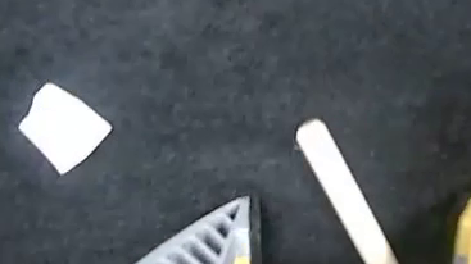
Side to side, the width of the small white scrap at <66, 130> is about 0.015 m.
The estimated distance from the single chopstick at <370, 247> to the small white scrap at <66, 130> is 0.065 m.
